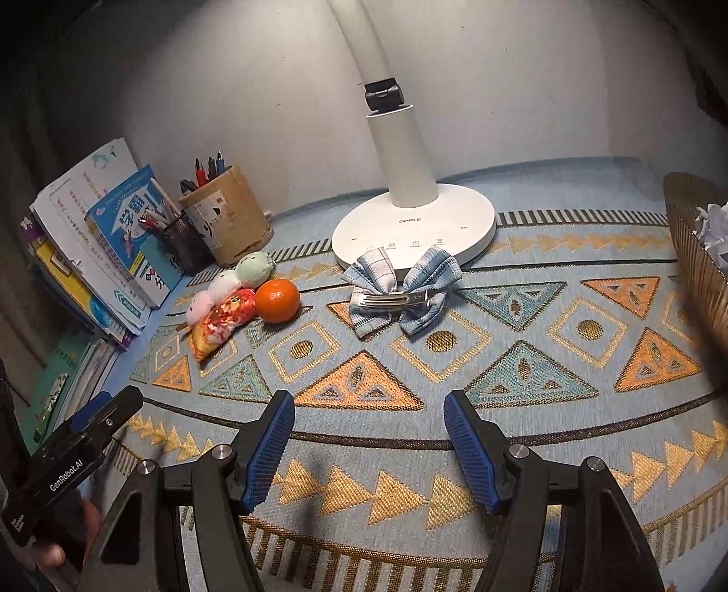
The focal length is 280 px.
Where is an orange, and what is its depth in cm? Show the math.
Position in the image: (276, 298)
Endpoints: (277, 279), (277, 323)
Size in the image = 323 - 279 = 44 px
Actual size ≈ 3.6 cm
Depth = focal length * actual size / size in the image = 280 * 3.6 / 44 = 22.9 cm
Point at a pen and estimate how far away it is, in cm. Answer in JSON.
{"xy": [198, 165], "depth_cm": 25.6}
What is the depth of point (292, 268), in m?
0.287
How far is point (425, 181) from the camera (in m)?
0.245
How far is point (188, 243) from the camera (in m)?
0.361
